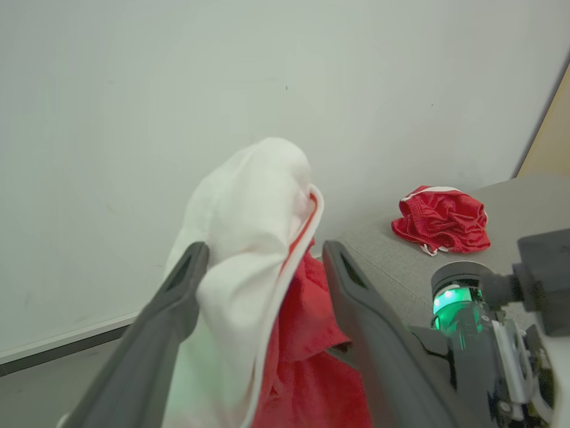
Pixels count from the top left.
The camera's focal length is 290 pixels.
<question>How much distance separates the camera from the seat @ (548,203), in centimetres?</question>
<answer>About 78.3 centimetres.</answer>
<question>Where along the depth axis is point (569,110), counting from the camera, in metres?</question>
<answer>About 1.305 metres.</answer>
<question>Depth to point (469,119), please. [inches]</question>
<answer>About 44.5 inches.</answer>
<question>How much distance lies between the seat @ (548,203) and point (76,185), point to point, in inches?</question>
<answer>About 43.7 inches.</answer>
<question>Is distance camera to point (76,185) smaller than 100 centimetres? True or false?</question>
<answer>True.</answer>
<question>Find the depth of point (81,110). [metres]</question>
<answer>About 0.482 metres.</answer>
